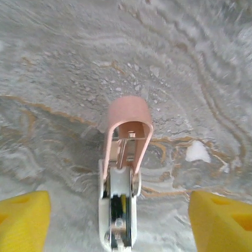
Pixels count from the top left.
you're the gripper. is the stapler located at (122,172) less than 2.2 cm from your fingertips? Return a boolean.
false
